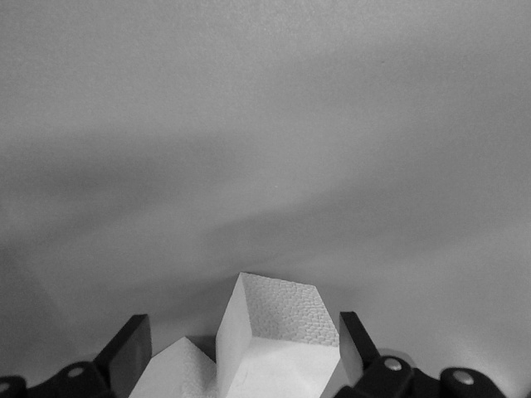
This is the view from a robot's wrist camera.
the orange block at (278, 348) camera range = 6.9 inches.
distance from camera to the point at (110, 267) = 8.0 inches.
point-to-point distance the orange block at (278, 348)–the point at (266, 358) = 0.4 inches.
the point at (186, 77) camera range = 6.7 inches.
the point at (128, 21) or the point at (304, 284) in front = The point at (128, 21).
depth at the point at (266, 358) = 6.9 inches.
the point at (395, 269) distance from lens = 9.6 inches.
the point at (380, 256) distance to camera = 9.3 inches.
